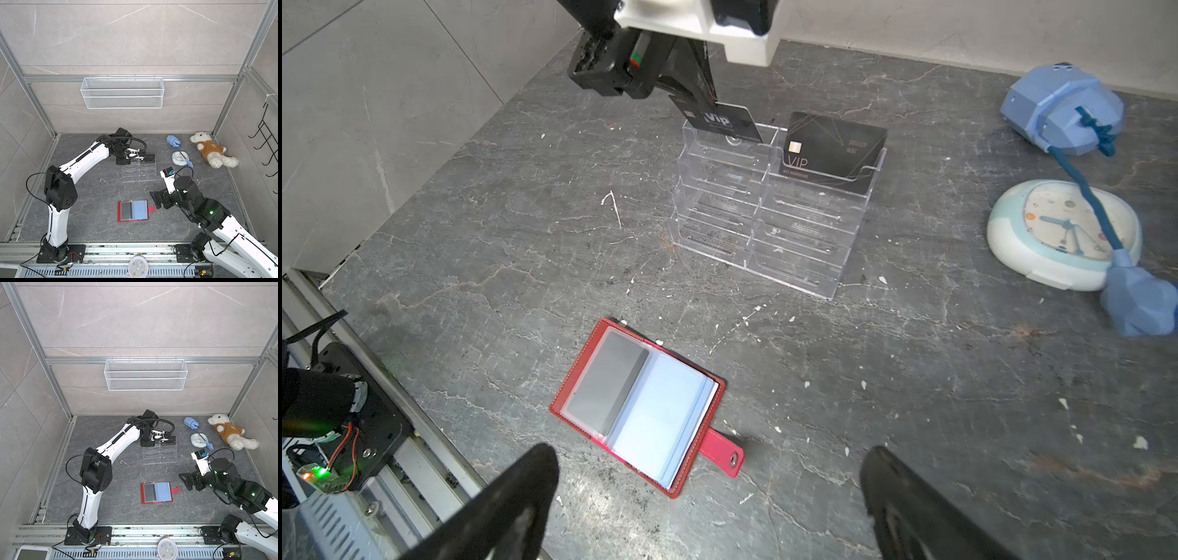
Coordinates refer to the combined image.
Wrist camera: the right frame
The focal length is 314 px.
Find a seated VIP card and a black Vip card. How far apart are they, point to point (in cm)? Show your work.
Seated VIP card: at (834, 140), depth: about 28.8 cm
Black Vip card: at (726, 121), depth: about 30.6 cm
Offset in the image plane: about 10.2 cm
Depth offset = 30.6 - 28.8 = 1.8 cm
Straight-line distance = sqrt(offset in the image plane^2 + depth offset^2) = sqrt(10.2^2 + 1.8^2) = 10.4 cm
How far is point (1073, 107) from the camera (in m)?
0.293
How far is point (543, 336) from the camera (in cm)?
37.3
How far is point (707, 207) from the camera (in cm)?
41.0
